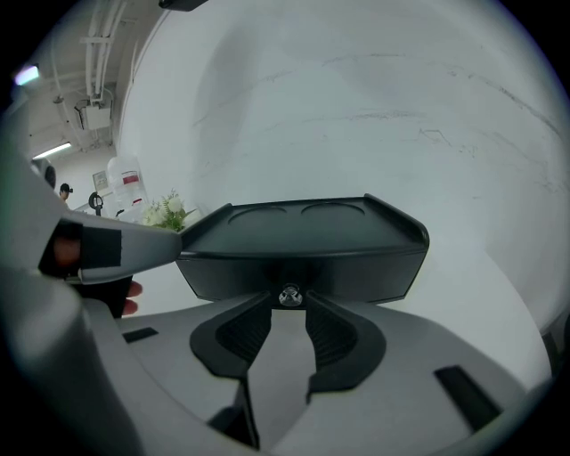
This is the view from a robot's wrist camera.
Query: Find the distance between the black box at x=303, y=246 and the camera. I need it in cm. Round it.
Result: 11 centimeters.
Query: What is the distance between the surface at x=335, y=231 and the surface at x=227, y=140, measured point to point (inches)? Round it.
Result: 12 inches.
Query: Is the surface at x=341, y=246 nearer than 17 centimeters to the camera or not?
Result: Yes.
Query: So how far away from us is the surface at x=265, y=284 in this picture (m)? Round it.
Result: 0.11 meters.
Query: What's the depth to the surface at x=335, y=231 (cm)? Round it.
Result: 12 centimeters.
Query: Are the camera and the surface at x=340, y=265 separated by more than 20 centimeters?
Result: No.
